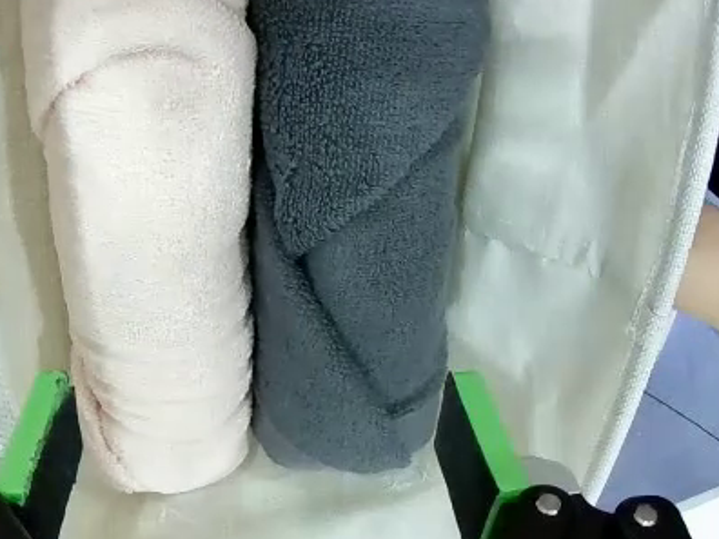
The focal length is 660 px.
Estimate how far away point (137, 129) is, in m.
0.176
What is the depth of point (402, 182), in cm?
20.3
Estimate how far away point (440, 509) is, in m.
0.279
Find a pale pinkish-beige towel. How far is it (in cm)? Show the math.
Location: (147, 220)
Opposite edges: (53, 233), (245, 218)
Size in pixels = √((245 - 53)² + (233 - 218)²) = 193 px
Actual size ≈ 6.0 cm
Distance = focal length · actual size / size in pixels = 660 · 6.0 / 193 = 20.5 cm
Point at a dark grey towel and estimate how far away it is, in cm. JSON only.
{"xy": [365, 184], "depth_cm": 20.1}
